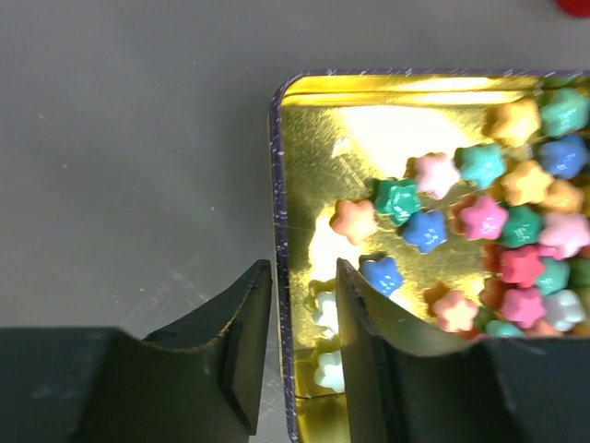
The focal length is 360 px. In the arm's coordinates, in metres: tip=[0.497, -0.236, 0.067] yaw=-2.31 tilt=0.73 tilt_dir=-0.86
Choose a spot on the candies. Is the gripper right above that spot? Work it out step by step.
Candies: pixel (484, 217)
Going straight down, the gripper lands at: (294, 247)
Offset right in the picture ≈ 0.098 m
Offset up in the picture ≈ 0.015 m
Picture right, in the arm's axes = (cos(yaw), sin(yaw)) = (cos(-2.31), sin(-2.31)) = (-0.674, -0.739)
Picture up, in the arm's axes = (-sin(yaw), cos(yaw)) = (0.739, -0.674)
Move = offset right × picture right + offset up × picture up = 0.098 × (-0.674, -0.739) + 0.015 × (0.739, -0.674) = (-0.055, -0.083) m
Target = tip + move = (0.497, -0.236) + (-0.055, -0.083) = (0.442, -0.319) m
Length of the move = √((-0.055)² + (-0.083)²) = 0.100 m
Lined up (within 0.02 m)? 0.100 ≥ 0.02, so no
